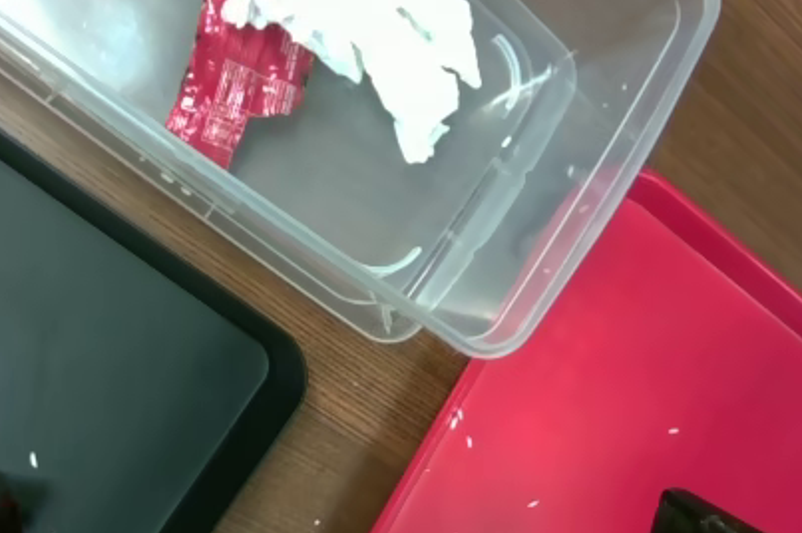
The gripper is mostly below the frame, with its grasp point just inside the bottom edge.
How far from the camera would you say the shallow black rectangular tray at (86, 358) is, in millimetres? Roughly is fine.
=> 293
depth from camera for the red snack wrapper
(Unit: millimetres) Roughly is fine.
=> 285
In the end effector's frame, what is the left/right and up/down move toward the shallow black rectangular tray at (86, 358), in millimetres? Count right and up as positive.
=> [-116, -83]
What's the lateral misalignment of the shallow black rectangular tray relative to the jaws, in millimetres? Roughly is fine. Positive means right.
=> -116
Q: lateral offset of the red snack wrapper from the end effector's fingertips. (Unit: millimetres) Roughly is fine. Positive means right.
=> -41
